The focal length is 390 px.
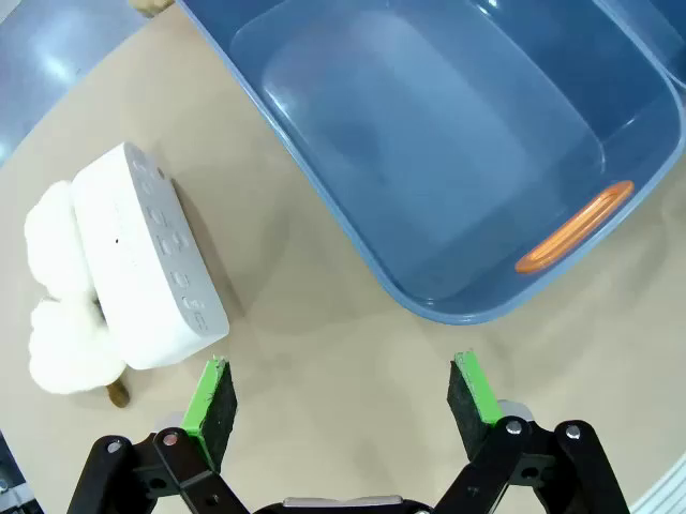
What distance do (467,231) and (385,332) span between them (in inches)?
3.22

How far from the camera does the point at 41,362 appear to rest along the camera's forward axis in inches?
8.36

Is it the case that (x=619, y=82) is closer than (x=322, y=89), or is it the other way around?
(x=619, y=82)

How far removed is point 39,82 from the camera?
1396 millimetres

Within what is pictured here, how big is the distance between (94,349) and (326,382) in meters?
0.16

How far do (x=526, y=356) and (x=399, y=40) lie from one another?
0.24m

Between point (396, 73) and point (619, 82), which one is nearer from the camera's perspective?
point (619, 82)

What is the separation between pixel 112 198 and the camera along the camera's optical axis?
19.6 centimetres

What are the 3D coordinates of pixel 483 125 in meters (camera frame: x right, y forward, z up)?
(0.095, 0.240, 0.093)

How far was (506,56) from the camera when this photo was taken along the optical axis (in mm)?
242

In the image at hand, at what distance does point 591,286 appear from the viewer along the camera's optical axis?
0.749ft

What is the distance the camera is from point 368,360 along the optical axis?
24.1 centimetres

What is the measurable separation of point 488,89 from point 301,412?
0.26m

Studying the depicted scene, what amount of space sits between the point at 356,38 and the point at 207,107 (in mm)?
125

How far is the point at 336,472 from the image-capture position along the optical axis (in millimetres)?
235

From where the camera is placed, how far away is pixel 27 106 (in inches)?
54.68

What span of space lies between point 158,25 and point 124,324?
28.5 cm

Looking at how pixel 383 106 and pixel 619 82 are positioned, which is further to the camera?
pixel 383 106

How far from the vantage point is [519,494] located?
0.22 m

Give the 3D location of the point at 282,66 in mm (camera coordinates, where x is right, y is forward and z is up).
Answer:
(-44, 260, 145)

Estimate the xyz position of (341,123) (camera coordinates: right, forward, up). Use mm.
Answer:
(-1, 251, 94)

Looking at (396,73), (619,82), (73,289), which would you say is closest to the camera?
(619,82)

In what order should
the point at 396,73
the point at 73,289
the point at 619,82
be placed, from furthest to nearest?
the point at 396,73
the point at 73,289
the point at 619,82
